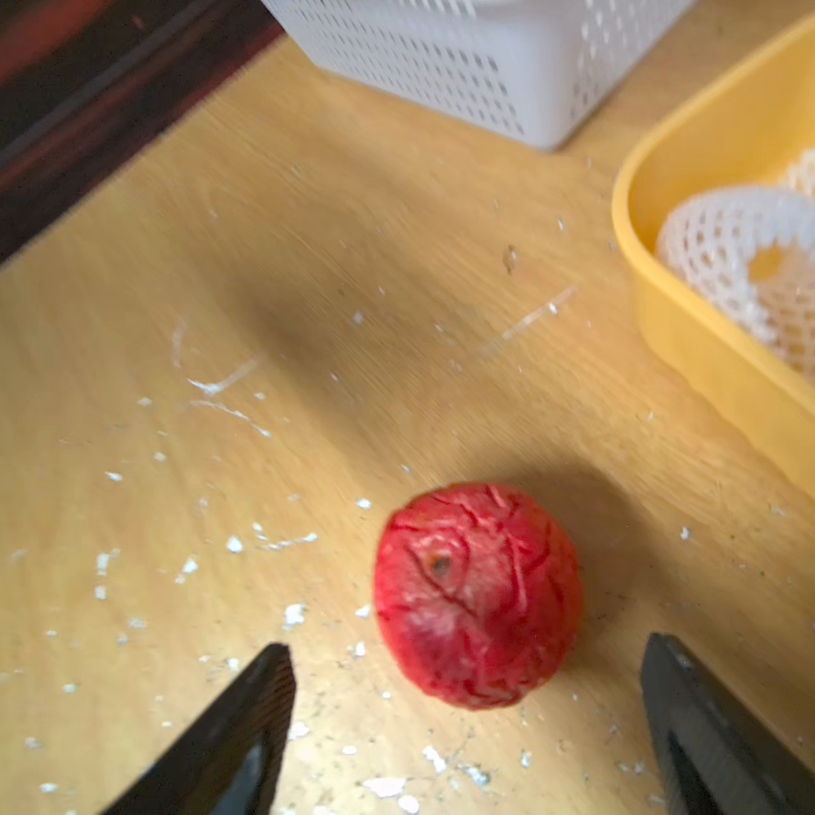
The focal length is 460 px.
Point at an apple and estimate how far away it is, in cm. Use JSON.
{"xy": [476, 602], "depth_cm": 12.4}
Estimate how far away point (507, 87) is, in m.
0.250
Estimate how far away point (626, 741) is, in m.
0.150
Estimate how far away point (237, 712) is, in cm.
8.0
